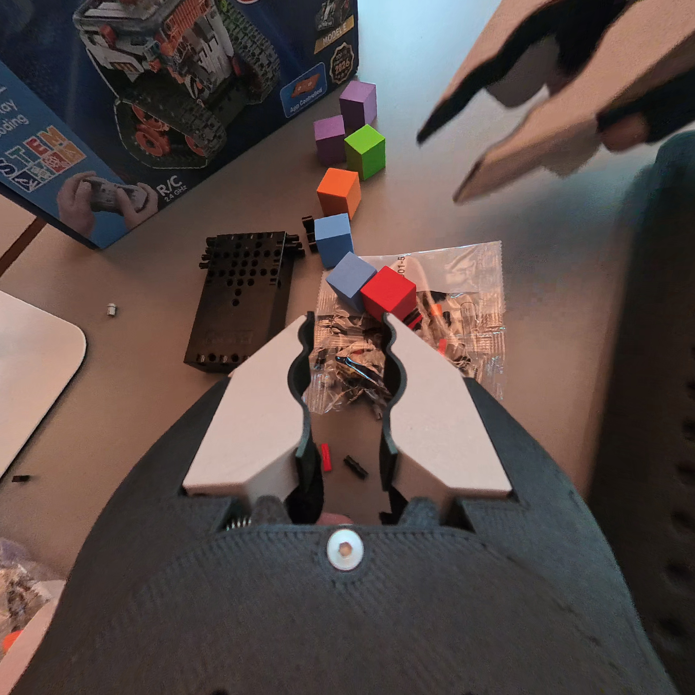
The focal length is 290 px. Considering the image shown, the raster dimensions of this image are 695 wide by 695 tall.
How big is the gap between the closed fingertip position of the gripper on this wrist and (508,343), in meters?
0.112

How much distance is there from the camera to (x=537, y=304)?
0.196 meters

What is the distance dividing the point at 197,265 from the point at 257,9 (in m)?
0.192

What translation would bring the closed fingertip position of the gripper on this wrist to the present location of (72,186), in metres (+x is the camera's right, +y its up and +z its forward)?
(-0.210, 0.107, 0.071)

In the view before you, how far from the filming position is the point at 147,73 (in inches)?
7.99

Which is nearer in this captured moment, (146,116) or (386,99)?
(146,116)

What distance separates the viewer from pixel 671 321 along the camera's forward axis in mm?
160

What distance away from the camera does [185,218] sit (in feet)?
0.890

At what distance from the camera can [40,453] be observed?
211 mm

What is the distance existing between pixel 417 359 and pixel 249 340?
0.126 m

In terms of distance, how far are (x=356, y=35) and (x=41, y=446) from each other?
1.443ft

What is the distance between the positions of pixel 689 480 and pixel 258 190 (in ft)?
1.135

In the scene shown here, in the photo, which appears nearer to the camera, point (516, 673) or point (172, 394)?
point (516, 673)

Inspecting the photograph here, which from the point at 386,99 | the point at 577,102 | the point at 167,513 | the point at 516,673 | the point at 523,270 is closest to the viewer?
the point at 516,673

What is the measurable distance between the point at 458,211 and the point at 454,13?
0.895ft

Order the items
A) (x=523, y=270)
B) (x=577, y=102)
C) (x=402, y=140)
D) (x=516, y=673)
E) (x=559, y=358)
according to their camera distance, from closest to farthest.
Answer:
(x=516, y=673) → (x=577, y=102) → (x=559, y=358) → (x=523, y=270) → (x=402, y=140)

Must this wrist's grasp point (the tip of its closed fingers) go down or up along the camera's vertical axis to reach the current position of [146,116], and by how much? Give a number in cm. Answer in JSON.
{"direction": "up", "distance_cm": 15.9}

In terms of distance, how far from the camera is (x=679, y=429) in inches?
5.63

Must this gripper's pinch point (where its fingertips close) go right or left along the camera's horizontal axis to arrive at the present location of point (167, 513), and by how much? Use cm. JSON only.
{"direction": "left", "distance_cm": 3.6}

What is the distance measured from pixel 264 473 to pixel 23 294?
35.4 cm

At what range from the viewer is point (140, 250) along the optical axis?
0.266 metres

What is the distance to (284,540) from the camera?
0.050 meters

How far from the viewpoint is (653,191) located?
0.201 m

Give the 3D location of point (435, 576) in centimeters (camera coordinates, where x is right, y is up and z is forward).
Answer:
(1.4, -3.6, 4.6)

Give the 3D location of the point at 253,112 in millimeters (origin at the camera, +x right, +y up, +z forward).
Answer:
(-86, 215, 266)

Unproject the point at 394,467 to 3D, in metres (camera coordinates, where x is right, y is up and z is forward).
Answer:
(0.011, -0.029, 0.071)

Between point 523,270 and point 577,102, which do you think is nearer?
point 577,102
